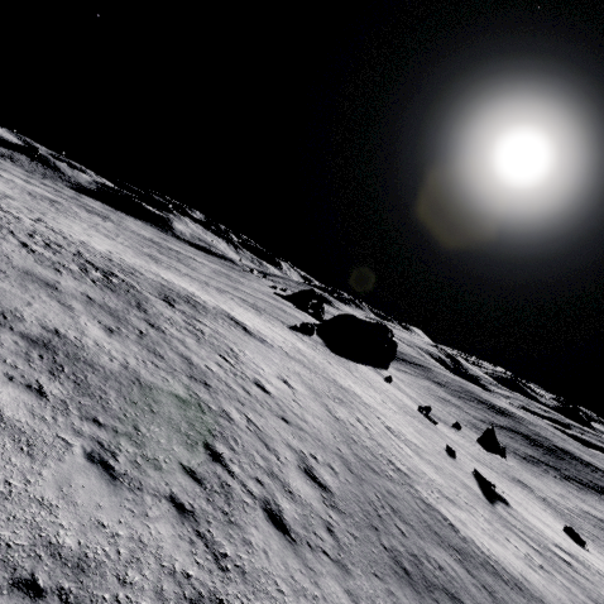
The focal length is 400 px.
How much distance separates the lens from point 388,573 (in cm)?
1026

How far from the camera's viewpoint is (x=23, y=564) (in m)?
5.36

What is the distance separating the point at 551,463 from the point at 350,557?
8102 cm

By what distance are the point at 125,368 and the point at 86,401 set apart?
7.88 feet

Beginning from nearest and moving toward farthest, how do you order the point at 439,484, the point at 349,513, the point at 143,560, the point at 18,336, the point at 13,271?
the point at 143,560 < the point at 18,336 < the point at 349,513 < the point at 13,271 < the point at 439,484

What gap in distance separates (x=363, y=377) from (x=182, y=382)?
3083cm

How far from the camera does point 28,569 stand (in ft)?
17.5

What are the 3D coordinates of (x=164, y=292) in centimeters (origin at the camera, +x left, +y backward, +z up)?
(830, -2509, 48)

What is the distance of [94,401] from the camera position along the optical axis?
380 inches

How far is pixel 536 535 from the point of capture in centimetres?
2411

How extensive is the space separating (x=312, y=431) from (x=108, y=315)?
900 centimetres

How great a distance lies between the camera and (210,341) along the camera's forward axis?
63.8ft

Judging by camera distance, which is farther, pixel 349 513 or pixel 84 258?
pixel 84 258

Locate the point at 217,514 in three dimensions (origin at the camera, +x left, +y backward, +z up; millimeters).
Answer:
(1743, -8433, -4489)

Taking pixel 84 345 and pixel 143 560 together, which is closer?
pixel 143 560

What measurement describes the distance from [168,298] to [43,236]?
7.18m

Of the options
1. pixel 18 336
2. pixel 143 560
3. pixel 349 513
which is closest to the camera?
pixel 143 560

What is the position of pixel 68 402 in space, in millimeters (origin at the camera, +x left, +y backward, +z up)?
(5108, -9081, -2245)

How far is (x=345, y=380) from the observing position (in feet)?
106

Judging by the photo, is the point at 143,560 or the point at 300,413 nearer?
the point at 143,560

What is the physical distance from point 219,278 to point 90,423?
5872cm

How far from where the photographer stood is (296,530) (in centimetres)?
957

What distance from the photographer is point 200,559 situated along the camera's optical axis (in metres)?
7.15
